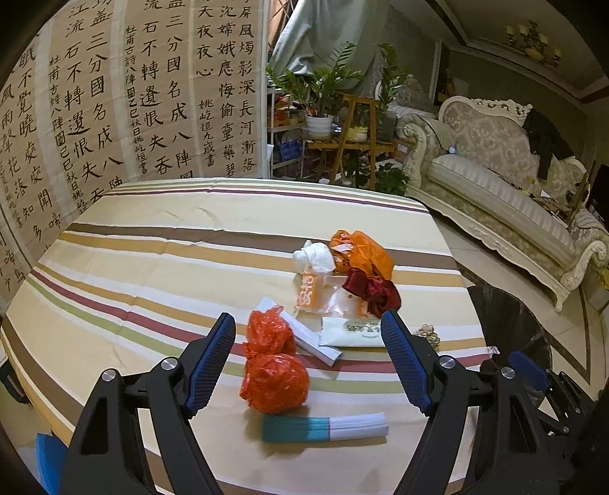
1. Between the surface at (295,285) and the surface at (363,388), what's the distance? No need to be exact. Don't use digits.
thirteen centimetres
2. How far off is the surface at (340,113) from whoever took this picture? No need to be exact. Don't use digits.
one hundred seventeen centimetres
3. For this image, determine the depth of the surface at (295,285). No need to be exact. Don't use digits.
twenty-six centimetres
4. What's the distance from my viewpoint to the surface at (310,263)? No need to be exact. Don't use digits.
twenty-four centimetres
